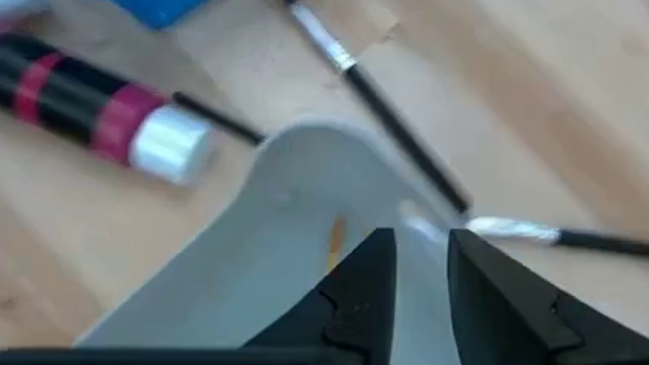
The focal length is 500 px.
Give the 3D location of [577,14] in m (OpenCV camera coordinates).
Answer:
(0.131, -0.087, 0.242)

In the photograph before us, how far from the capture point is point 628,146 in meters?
0.23

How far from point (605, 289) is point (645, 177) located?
0.06 metres

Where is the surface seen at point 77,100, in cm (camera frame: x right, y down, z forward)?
(-9.1, -3.1, 19.5)

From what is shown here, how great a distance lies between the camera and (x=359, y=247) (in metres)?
0.10

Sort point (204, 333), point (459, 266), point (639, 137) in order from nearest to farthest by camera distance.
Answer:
point (459, 266) → point (204, 333) → point (639, 137)

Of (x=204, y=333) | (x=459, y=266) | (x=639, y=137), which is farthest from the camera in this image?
(x=639, y=137)

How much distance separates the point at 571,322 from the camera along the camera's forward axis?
6.3cm

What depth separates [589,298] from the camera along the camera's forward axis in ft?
0.71

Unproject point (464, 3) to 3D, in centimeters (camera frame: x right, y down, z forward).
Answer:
(7.0, -9.0, 24.2)

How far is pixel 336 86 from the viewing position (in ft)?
0.76

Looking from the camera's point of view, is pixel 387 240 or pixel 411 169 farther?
pixel 411 169

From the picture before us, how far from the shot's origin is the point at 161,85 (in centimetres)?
23.1

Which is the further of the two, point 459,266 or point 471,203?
point 471,203

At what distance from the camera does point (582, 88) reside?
23.5 cm

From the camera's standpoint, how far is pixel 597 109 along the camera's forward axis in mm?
233

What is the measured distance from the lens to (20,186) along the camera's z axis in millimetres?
221

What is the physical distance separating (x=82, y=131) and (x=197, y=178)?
1.86 inches

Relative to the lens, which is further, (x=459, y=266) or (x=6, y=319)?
(x=6, y=319)

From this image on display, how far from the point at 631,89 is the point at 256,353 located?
261 mm

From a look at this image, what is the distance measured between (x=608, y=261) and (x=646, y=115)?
7.8 centimetres

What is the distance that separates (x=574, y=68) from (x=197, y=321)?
0.691 feet

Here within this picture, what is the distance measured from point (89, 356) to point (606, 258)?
0.23 m
